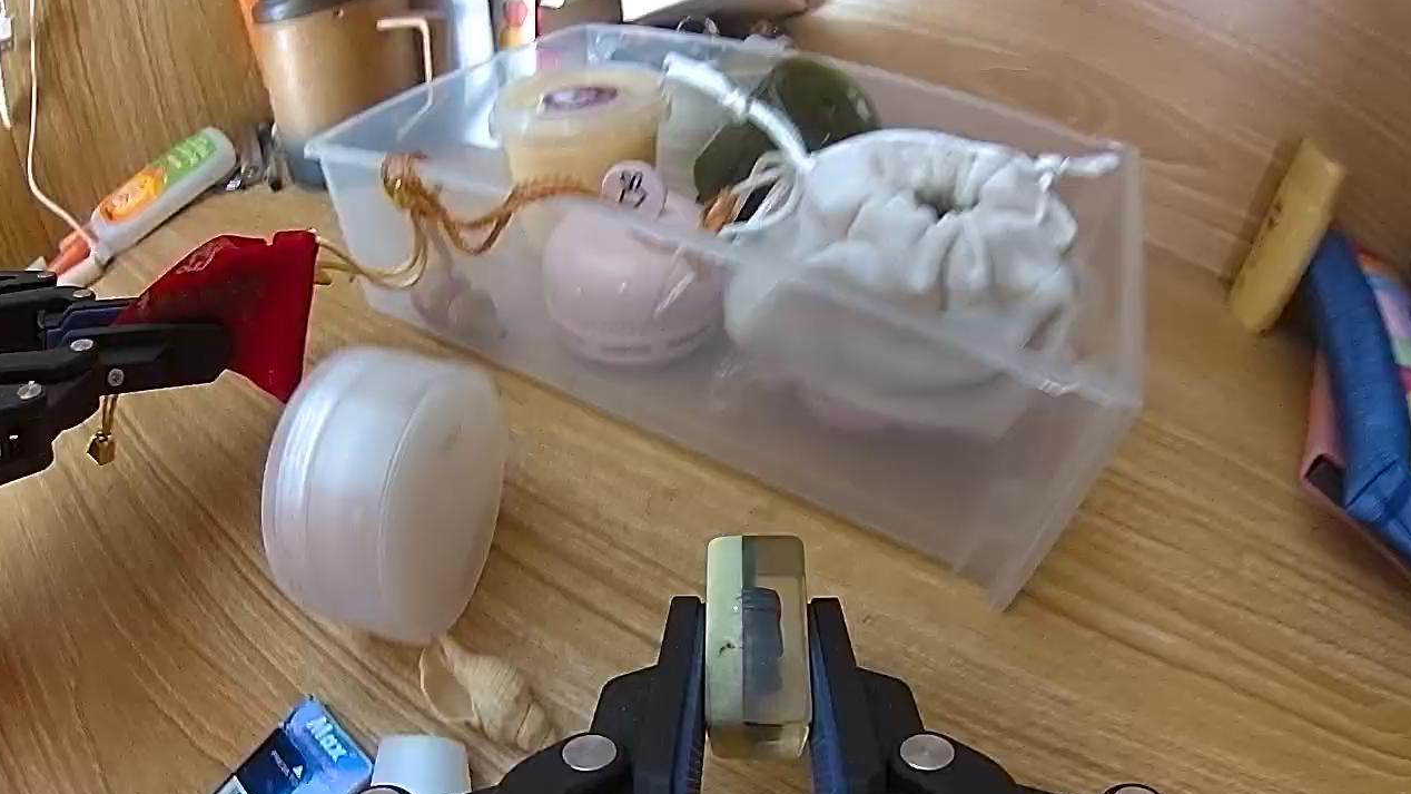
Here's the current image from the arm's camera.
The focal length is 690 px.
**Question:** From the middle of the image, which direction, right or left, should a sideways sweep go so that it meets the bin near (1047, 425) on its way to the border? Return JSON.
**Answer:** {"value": "right"}

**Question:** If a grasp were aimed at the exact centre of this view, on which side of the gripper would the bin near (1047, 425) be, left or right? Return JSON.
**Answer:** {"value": "right"}

